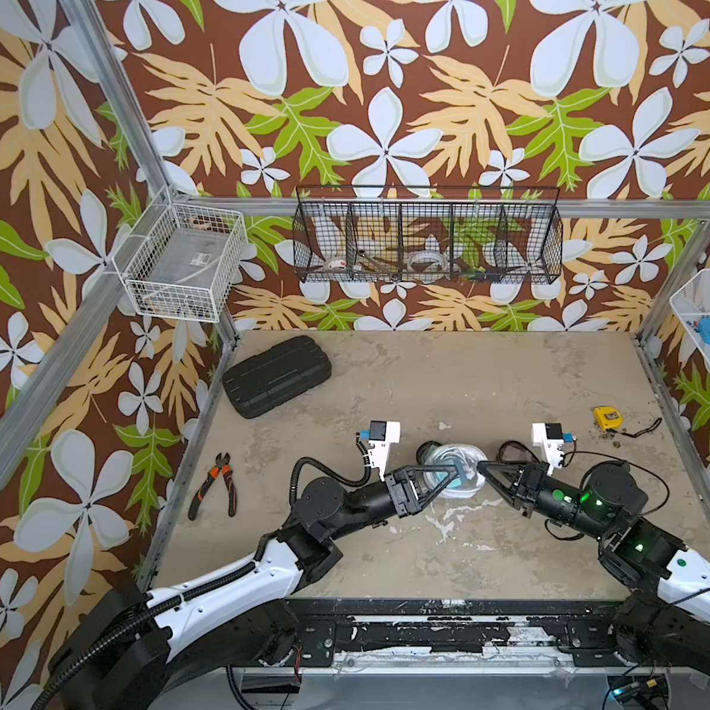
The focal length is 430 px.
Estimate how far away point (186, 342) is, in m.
1.044
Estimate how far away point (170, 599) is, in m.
0.459
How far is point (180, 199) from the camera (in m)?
0.931
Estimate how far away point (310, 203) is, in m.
0.929
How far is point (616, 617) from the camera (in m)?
0.683
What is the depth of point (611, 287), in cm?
115.4
